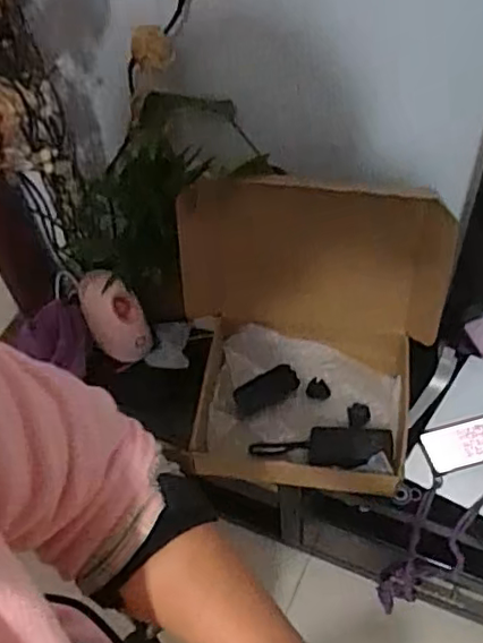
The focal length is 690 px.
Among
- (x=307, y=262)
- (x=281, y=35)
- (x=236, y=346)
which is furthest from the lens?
(x=236, y=346)

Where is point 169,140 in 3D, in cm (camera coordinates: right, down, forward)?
(-11.3, -28.8, 116.7)

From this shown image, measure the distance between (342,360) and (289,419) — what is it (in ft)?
0.454

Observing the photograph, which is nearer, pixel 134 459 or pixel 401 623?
pixel 134 459

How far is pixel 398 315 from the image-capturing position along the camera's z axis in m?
1.108

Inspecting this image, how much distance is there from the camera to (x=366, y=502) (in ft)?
3.551

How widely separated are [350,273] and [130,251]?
35.2cm

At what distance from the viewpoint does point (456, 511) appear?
101.0cm

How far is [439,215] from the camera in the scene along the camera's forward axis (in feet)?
3.174

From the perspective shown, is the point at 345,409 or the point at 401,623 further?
the point at 401,623

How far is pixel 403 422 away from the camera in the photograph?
1117mm

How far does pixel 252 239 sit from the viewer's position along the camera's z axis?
1.069 metres

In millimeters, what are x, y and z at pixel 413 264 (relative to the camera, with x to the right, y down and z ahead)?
(263, -85, 1042)

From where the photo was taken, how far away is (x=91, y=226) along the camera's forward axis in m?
1.126

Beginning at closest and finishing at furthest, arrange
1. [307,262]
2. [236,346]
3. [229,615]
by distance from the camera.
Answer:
[229,615] < [307,262] < [236,346]

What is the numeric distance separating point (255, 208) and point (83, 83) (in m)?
0.426

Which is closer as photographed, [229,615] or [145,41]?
[229,615]

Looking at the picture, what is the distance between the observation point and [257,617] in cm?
35.7

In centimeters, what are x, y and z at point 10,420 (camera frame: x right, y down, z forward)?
(-9.0, 4.0, 27.6)

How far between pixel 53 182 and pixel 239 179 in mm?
379

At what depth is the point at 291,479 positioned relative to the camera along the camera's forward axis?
105.8 cm

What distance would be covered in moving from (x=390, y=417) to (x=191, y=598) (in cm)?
82.3

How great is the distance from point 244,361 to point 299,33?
508 millimetres
